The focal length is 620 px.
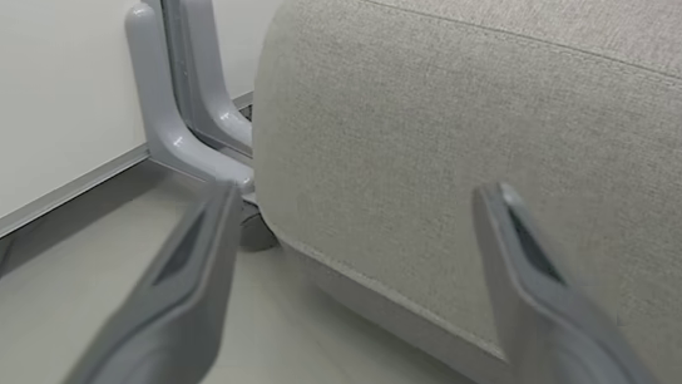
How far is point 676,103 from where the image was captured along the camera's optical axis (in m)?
0.29

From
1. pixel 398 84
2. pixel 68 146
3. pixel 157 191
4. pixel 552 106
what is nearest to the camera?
pixel 552 106

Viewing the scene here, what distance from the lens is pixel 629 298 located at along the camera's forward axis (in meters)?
0.33

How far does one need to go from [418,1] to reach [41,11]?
379 millimetres

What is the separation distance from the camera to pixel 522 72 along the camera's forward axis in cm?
33.3

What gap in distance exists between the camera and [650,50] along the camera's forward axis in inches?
12.03

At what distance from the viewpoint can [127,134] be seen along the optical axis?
0.71 meters

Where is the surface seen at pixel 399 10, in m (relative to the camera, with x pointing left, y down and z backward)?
(-0.038, -0.117, -0.384)

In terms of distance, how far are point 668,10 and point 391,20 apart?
162 millimetres

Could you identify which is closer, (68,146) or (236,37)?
(68,146)

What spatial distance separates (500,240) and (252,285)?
585 millimetres

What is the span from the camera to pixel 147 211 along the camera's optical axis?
752mm

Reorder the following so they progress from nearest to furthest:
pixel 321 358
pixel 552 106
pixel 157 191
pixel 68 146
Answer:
1. pixel 552 106
2. pixel 321 358
3. pixel 68 146
4. pixel 157 191

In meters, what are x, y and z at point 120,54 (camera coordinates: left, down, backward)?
(0.235, -0.148, -0.659)

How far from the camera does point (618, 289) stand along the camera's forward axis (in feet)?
1.09

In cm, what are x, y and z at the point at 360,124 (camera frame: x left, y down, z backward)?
(-1.3, -4.6, -40.8)

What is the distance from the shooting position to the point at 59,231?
0.73 meters

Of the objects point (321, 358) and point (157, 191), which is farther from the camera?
point (157, 191)

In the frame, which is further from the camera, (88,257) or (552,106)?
(88,257)

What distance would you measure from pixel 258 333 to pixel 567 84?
1.299 ft

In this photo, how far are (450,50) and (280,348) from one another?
347 mm

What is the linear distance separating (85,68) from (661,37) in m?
0.54

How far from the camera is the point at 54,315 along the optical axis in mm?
624
